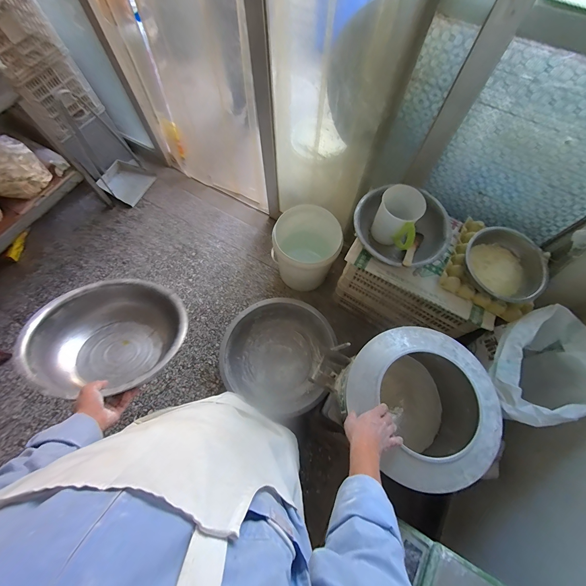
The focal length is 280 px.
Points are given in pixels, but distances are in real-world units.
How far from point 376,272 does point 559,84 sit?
2.023ft

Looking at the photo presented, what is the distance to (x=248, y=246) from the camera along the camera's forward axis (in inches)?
66.78

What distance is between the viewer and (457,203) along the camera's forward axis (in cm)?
107.2

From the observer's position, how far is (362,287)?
1.181 meters

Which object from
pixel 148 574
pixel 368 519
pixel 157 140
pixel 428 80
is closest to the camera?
pixel 148 574

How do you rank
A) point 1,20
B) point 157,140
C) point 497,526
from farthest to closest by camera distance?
point 157,140, point 1,20, point 497,526

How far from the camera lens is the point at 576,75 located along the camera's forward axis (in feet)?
2.045

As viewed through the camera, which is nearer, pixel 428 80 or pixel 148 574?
pixel 148 574

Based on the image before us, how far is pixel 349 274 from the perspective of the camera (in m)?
1.113

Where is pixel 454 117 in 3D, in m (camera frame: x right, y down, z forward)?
(0.441, -0.480, 0.767)

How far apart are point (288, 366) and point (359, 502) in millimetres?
1030

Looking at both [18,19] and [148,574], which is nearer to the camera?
[148,574]

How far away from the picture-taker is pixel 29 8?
3.960 ft

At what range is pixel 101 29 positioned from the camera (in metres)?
1.304

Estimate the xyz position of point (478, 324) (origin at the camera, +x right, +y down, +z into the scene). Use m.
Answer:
(0.594, 0.103, 0.898)

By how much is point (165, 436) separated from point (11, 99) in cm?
149.6

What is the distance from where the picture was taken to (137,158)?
6.270ft

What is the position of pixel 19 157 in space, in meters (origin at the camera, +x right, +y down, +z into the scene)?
(-1.229, -0.608, 1.261)

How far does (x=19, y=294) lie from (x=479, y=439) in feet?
6.927

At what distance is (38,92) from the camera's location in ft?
4.491

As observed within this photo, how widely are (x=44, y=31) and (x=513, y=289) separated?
7.359 ft

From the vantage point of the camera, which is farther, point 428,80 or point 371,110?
point 371,110

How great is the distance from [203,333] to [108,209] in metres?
1.061
